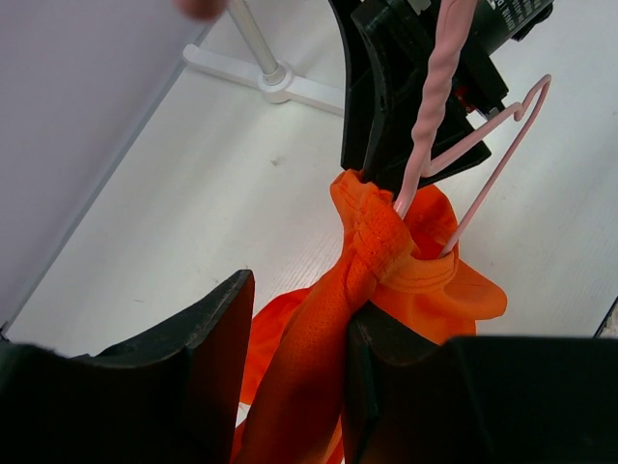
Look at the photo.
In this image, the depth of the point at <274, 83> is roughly 550 mm.
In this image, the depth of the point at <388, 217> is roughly 123 mm.
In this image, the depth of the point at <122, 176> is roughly 637 mm.
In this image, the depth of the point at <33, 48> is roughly 487 mm.
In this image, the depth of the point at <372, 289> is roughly 122 mm.
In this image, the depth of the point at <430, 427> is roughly 44 mm.
